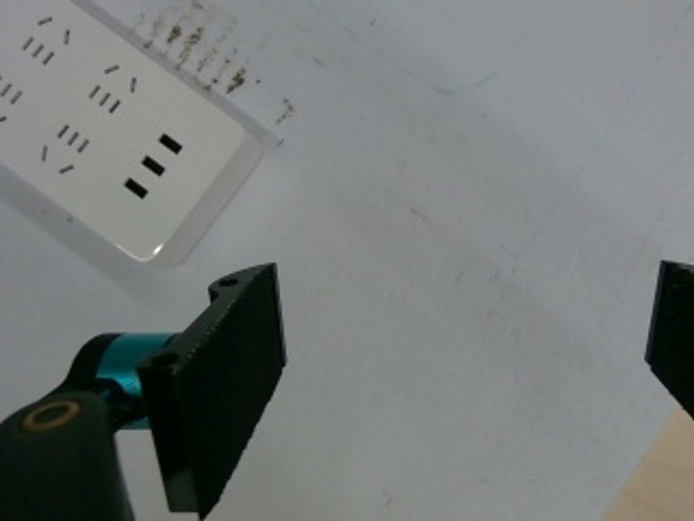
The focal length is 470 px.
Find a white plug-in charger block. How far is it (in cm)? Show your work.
Location: (76, 111)
Opposite edges: (32, 184), (133, 45)
Apparent span = √((133 - 32)² + (184 - 45)²) = 172 px
Actual span ≈ 8.7 cm
Distance from the camera = focal length × actual span / apparent span = 470 × 8.7 / 172 = 23.8 cm
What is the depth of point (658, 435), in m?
0.265
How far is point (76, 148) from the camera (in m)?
0.237
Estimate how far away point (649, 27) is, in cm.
27.9
